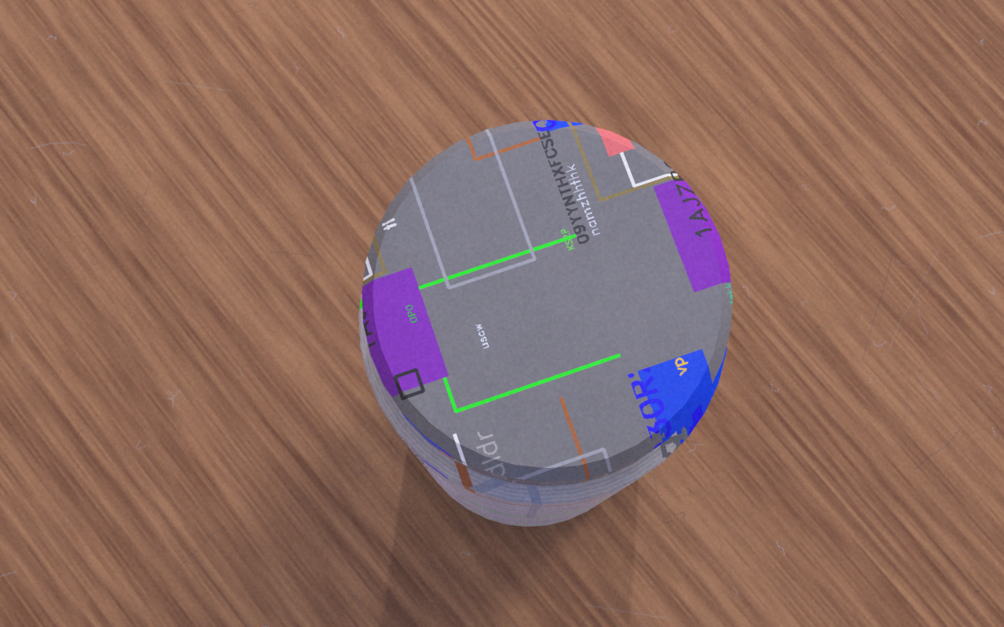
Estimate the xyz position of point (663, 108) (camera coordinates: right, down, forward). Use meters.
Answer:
(0.049, -0.062, 0.360)

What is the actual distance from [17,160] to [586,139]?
226 mm

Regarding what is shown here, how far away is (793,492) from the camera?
0.34 m

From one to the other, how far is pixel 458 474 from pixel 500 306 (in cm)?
3.3

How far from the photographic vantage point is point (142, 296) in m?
0.35

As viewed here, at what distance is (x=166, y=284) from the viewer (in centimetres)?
34.9

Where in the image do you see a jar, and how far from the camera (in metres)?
[544,317], 0.191 metres

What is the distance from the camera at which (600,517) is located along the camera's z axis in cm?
33.5

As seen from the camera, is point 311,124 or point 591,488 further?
point 311,124

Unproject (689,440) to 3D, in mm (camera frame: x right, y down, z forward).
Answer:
(53, 36, 340)

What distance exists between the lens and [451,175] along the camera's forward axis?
19.6cm

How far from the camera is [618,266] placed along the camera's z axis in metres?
0.19

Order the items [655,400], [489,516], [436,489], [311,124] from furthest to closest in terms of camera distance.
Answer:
[311,124]
[436,489]
[489,516]
[655,400]

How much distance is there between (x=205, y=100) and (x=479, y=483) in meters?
0.20

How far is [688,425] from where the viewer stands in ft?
0.68

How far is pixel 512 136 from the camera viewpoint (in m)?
0.20

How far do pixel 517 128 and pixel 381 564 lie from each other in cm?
17.2

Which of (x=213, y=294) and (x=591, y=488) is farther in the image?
(x=213, y=294)
